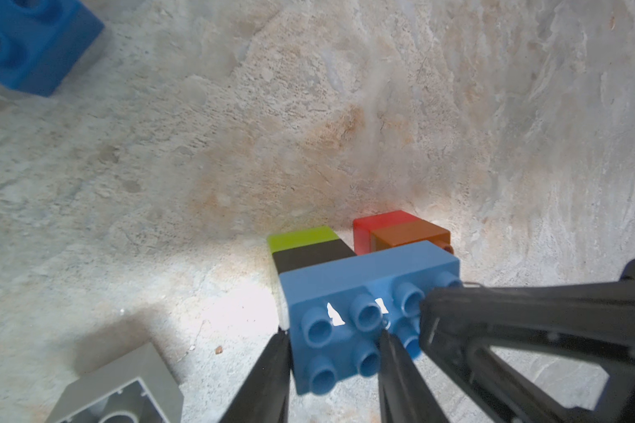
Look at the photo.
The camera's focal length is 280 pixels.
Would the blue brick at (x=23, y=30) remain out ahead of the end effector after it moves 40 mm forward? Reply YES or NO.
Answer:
NO
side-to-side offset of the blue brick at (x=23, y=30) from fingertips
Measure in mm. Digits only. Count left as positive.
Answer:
+86
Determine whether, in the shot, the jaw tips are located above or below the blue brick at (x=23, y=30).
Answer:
below
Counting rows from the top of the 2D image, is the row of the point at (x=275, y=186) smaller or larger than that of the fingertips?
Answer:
smaller
